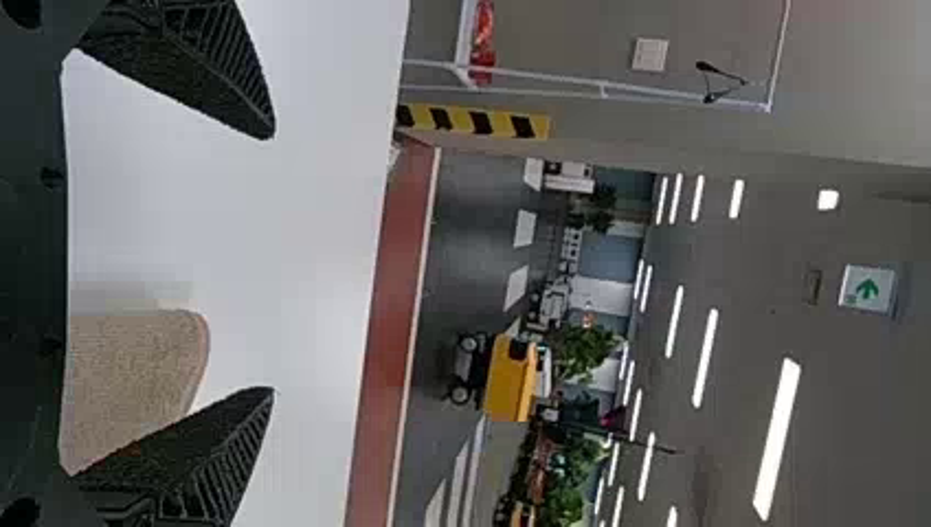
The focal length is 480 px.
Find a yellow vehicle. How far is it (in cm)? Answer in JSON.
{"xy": [512, 367], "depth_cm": 431.7}
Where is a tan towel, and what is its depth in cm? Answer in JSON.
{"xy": [137, 356], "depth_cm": 27.3}
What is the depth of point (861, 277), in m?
2.537
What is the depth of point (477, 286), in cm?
511.9
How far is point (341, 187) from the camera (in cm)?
49.1
